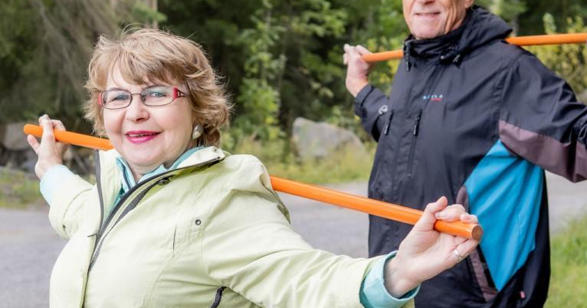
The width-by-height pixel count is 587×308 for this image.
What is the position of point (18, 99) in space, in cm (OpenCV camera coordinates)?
(-404, -80, 1509)

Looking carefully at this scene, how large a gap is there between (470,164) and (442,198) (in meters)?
1.08

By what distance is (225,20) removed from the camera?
56.5 feet

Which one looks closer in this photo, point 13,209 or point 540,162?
point 540,162

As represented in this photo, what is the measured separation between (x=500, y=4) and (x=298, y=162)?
256 inches

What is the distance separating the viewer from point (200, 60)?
218 centimetres

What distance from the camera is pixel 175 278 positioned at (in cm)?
196

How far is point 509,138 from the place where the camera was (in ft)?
8.79

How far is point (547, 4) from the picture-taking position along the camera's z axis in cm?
2526

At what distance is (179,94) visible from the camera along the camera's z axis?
2.11 meters

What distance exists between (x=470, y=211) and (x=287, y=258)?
37.8 inches

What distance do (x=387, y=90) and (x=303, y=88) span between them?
5.65 feet

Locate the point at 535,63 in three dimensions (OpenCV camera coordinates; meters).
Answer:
(0.65, -0.25, 2.76)

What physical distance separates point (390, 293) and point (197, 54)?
0.71 metres

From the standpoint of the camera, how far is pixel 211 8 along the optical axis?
17.6 metres

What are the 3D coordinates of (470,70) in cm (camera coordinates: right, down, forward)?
(49, -23, 281)

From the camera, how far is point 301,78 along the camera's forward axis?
18.2 metres

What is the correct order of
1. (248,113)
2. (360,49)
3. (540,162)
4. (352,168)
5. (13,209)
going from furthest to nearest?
1. (248,113)
2. (352,168)
3. (13,209)
4. (360,49)
5. (540,162)

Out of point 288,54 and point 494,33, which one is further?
point 288,54

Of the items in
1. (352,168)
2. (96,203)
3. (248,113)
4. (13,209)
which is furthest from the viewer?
(248,113)

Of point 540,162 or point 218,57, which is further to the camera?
point 218,57

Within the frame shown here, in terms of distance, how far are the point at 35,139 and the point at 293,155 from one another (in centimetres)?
1174

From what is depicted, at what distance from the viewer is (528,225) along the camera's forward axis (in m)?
2.72
